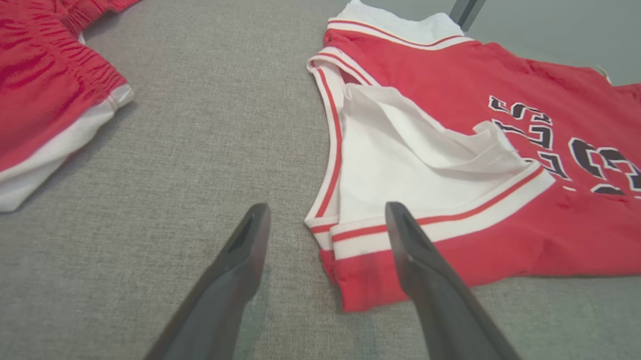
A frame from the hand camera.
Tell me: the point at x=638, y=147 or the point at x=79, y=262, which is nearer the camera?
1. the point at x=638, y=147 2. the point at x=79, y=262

2

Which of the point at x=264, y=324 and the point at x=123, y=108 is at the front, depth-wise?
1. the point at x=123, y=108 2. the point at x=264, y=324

2

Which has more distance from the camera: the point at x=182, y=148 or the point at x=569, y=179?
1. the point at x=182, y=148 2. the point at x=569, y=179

2

